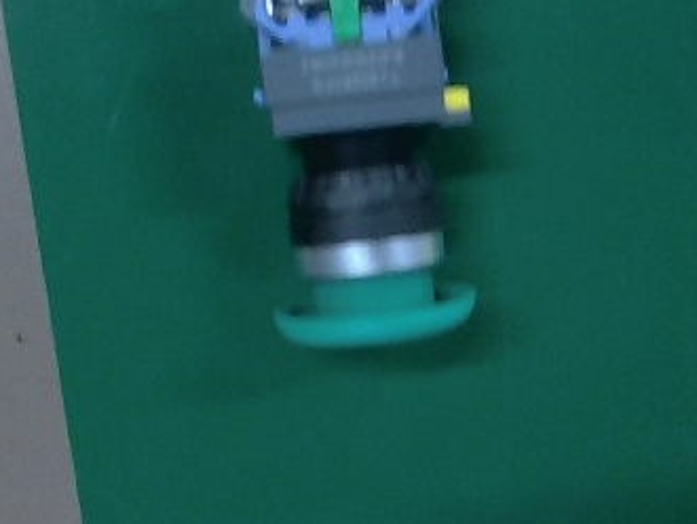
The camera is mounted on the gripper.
> Does the spot at pixel column 417, row 7 sit beyond the 0.4 metres mark from the camera?
a. Yes
b. No
b.
> Tell me if the spot at pixel column 7, row 328 is nearer to the camera than 0.1 metres.
a. Yes
b. No
b.
> If I drew a straight line from the spot at pixel column 417, row 501 to the spot at pixel column 628, row 1, how long would it be?
a. 0.11 metres
b. 0.16 metres
a.
> How far do you reckon the spot at pixel column 567, row 470 is from the spot at pixel column 7, row 328?
a. 0.16 metres
b. 0.11 metres
a.
> Need depth of the spot at pixel column 628, row 1 from the camera.
a. 0.10 metres
b. 0.66 metres
c. 0.19 metres
d. 0.36 metres
c.
> Tell me how far it is between the spot at pixel column 480, row 520 and the spot at pixel column 622, row 290.
a. 0.06 metres
b. 0.03 metres
a.
> How much distance separates the camera from the spot at pixel column 480, row 520?
a. 0.13 metres
b. 0.08 metres
c. 0.21 metres
c.
